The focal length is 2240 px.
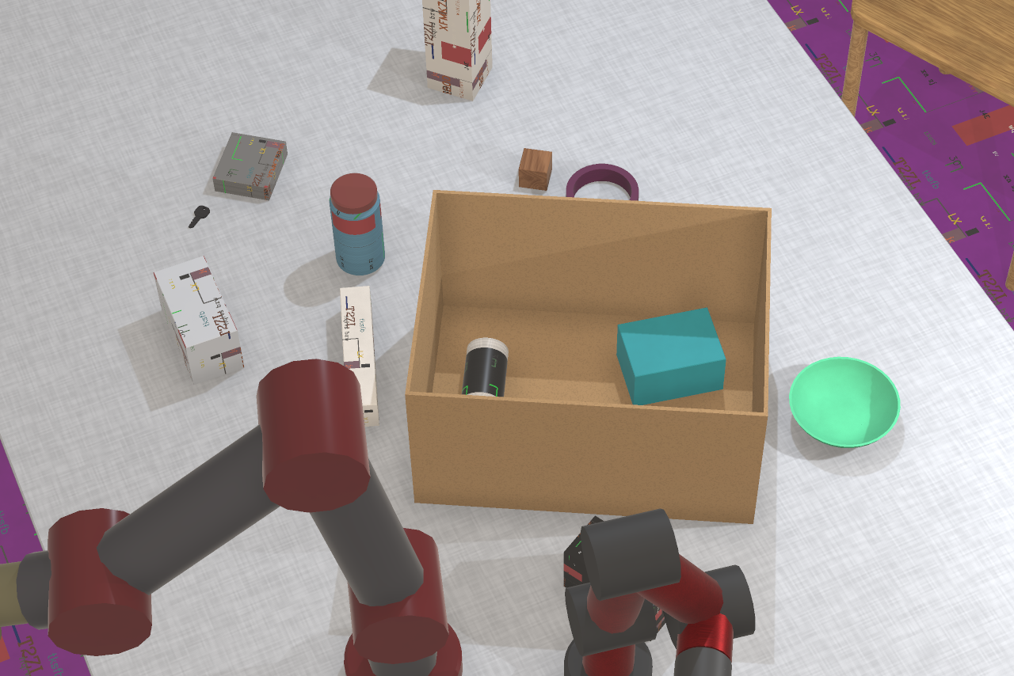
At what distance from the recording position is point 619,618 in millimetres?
2311

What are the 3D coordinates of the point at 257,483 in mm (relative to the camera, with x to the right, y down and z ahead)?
(-236, 137, 2114)

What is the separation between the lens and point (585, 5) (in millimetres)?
3152

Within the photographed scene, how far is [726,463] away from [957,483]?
1.032 ft

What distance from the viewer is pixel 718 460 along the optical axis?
8.297ft

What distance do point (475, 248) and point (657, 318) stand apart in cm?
23.7

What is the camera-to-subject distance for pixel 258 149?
116.55 inches

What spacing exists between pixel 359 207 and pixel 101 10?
25.10 inches

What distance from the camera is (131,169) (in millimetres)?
2978

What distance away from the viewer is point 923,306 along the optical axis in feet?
9.249

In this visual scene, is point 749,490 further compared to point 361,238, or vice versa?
point 361,238

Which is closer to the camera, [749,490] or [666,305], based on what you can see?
[749,490]

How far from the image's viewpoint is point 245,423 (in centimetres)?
272.6

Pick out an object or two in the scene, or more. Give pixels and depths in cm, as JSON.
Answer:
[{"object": "cube", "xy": [535, 169], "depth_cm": 291.8}]

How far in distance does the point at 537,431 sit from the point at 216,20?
94.6cm

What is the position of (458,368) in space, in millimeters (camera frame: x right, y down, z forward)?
(-60, 38, 2768)

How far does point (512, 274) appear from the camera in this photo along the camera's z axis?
9.075 ft

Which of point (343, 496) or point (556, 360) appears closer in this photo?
point (343, 496)
